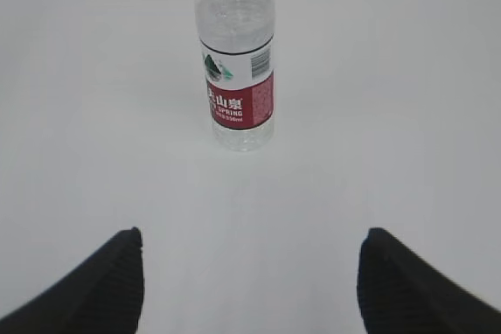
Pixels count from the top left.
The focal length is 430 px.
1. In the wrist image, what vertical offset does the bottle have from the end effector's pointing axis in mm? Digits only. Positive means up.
3
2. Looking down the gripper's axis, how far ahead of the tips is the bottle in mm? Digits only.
240
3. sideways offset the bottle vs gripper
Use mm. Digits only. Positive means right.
-4
